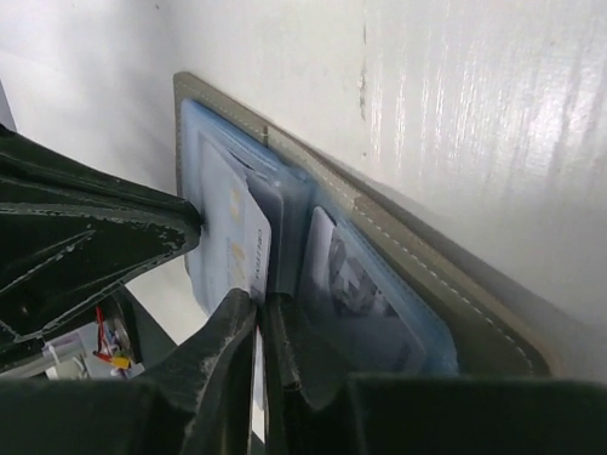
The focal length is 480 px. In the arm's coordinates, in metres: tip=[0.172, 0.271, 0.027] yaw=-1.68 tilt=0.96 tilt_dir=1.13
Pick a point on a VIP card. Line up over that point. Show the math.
VIP card: at (235, 233)
Spot straight below the gripper: (310, 277)
Error right in the image ≈ -0.021 m
Error up in the image ≈ 0.011 m
Image right, in the arm's axes = (cos(yaw), sin(yaw)) = (cos(-1.68), sin(-1.68)) = (-0.109, -0.994)
Image up, in the arm's axes = (-sin(yaw), cos(yaw)) = (0.994, -0.109)
Move = error right · image right + error up · image up = -0.021 · (-0.109, -0.994) + 0.011 · (0.994, -0.109) = (0.013, 0.020) m
Target = tip + move = (0.172, 0.271) + (0.013, 0.020) = (0.185, 0.291) m
Length of the move = √(0.013² + 0.020²) = 0.024 m
Lined up before moving (within 0.02 m)? 0.024 ≥ 0.02, so no
